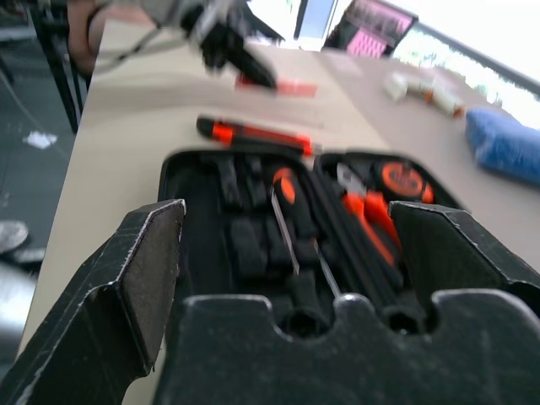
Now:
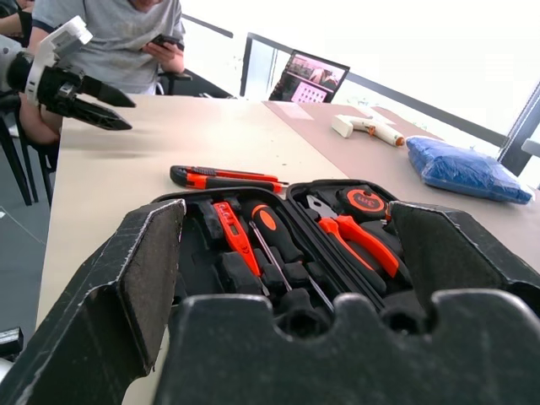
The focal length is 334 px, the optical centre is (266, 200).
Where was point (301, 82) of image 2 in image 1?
[361, 29]
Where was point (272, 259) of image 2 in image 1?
[285, 233]
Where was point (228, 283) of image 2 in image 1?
[234, 253]
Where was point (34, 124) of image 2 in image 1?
[80, 50]
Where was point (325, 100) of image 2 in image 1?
[384, 52]
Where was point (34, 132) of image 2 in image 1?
[79, 59]
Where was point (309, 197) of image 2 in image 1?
[339, 165]
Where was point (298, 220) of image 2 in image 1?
[320, 194]
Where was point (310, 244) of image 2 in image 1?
[329, 222]
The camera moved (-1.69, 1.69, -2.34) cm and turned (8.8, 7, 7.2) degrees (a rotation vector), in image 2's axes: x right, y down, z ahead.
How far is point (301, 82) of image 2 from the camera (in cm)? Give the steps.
Match in image 1: (361, 29)
Lens distortion: small
Without the rotation = (361, 29) rotated by (-8.8, -7, -7.2) degrees = (297, 85)
Parallax in x = 297 - 301 = -4 px, too small to triangulate
Estimated depth ≈ 109.0 cm
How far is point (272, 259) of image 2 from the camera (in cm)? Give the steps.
Match in image 1: (285, 233)
Lens distortion: small
Without the rotation = (285, 233) rotated by (-8.8, -7, -7.2) degrees = (252, 286)
Parallax in y = 286 - 259 = 27 px
Pixels from centre = 286 - 200 = 86 px
Depth = (focal length · move down - pixels from centre · move ahead) / parallax = (334 · 1.69 - 86 · (-2.34)) / 27 = (564.46 - (-201.24)) / 27 = 765.7 / 27 = 28.4 cm
